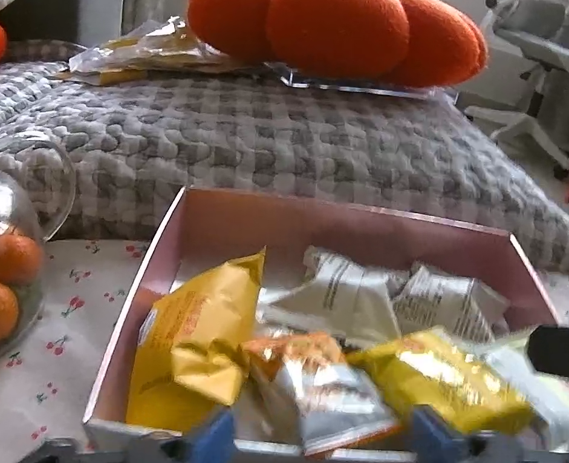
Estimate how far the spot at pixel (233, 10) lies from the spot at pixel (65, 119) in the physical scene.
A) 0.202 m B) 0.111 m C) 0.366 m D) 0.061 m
A
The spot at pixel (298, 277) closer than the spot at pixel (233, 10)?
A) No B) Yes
B
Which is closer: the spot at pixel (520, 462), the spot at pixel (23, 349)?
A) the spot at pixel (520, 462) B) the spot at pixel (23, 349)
A
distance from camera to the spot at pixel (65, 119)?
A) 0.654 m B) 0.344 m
B
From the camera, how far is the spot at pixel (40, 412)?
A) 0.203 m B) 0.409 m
A
